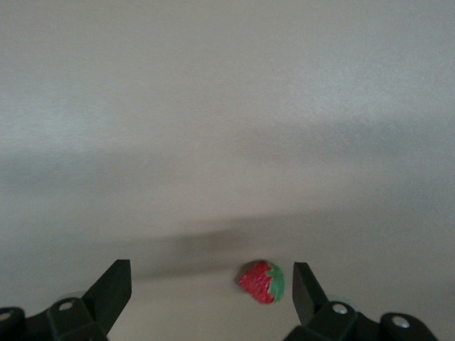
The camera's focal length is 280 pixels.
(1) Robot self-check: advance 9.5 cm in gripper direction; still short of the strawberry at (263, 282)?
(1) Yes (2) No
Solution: 2
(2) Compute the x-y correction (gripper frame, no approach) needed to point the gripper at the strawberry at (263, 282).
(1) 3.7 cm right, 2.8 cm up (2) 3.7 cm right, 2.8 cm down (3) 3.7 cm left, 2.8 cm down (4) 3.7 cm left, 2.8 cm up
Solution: 2
